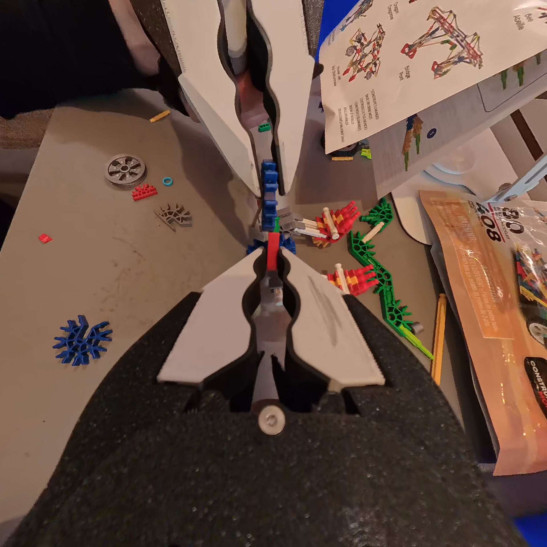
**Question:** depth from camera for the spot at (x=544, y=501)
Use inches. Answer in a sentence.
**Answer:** From the lens, the spot at (x=544, y=501) is about 6.7 in away.

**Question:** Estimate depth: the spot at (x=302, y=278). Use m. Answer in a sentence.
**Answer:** In camera coordinates, the spot at (x=302, y=278) has a depth of 0.105 m.

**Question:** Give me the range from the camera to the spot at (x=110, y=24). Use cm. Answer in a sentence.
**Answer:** From where the picture was taken, the spot at (x=110, y=24) is about 18.6 cm away.

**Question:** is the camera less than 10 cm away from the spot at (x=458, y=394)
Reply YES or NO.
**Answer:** NO

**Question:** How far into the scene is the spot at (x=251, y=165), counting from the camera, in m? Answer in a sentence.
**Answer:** The spot at (x=251, y=165) sits 0.114 m from the camera.

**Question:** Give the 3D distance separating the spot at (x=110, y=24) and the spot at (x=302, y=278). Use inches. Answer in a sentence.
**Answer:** In the real scene, the spot at (x=110, y=24) and the spot at (x=302, y=278) are separated by 10.4 in, point to point.

